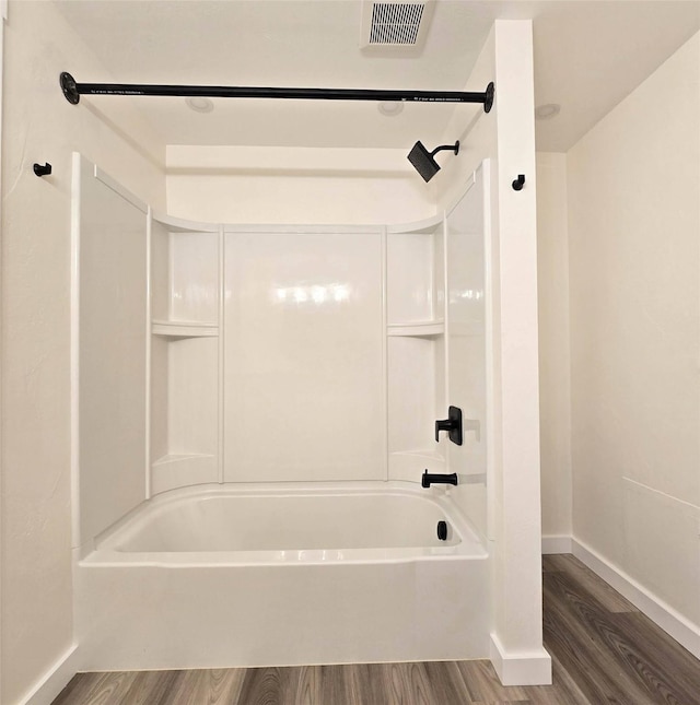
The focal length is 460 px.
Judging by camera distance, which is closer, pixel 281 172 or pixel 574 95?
pixel 574 95

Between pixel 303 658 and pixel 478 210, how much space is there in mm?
1838

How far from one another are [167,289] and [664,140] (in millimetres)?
2505

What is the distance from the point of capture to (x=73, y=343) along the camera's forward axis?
1675 mm

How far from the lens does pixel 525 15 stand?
1.62m

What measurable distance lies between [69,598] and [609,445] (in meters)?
2.46

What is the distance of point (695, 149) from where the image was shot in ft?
5.70

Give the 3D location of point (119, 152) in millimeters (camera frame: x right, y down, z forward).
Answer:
(-1038, -903, 2059)

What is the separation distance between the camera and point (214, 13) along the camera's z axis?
5.32 feet

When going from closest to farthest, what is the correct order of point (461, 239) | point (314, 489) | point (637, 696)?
1. point (637, 696)
2. point (461, 239)
3. point (314, 489)

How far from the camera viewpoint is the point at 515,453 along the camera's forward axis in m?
1.62

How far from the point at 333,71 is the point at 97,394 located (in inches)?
65.2

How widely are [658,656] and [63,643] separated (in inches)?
85.9

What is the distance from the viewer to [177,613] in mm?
1678

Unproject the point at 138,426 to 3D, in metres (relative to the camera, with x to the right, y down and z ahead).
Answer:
(-1.02, 0.36, 2.19)

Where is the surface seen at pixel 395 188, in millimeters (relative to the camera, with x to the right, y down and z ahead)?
(272, -983, 2734)

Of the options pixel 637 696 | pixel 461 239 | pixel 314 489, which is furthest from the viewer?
pixel 314 489

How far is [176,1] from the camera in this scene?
157cm

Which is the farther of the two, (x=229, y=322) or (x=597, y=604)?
(x=229, y=322)

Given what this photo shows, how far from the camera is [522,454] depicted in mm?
1624

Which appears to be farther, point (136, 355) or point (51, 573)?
point (136, 355)

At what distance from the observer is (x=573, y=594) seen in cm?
220

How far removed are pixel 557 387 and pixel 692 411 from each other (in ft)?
3.09
